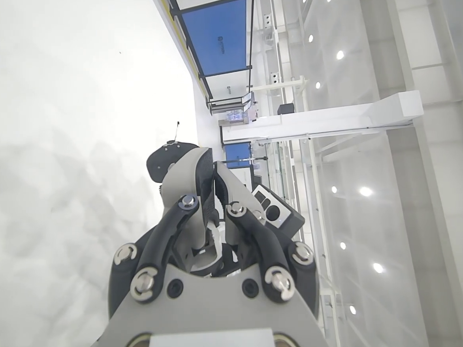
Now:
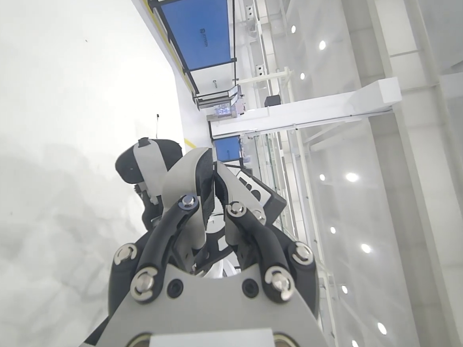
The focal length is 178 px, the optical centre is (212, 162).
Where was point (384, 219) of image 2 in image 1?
[399, 237]
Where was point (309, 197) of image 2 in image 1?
[320, 209]
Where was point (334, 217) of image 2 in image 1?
[344, 232]
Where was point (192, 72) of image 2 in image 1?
[207, 78]
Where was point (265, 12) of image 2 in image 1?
[283, 21]
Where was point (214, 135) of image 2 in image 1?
[224, 141]
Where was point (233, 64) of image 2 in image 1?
[248, 71]
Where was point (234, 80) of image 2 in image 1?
[248, 87]
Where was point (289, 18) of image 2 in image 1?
[307, 28]
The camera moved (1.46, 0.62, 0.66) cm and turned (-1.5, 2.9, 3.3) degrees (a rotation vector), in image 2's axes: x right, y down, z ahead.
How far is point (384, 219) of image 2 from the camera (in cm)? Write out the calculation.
Same point in image 1: (399, 237)
Lens distortion: small
Corrected for the turn = (399, 237) rotated by (1.5, -2.9, -3.3) degrees = (383, 218)
Disparity in x = 383 - 384 = -1 px, too small to triangulate
Estimated depth ≈ 293.0 cm
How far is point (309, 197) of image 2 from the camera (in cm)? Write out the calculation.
Same point in image 1: (320, 209)
Lens distortion: small
Corrected for the turn = (320, 209) rotated by (1.5, -2.9, -3.3) degrees = (310, 197)
Disparity in x = 310 - 309 = 1 px, too small to triangulate
Estimated depth ≈ 463.9 cm
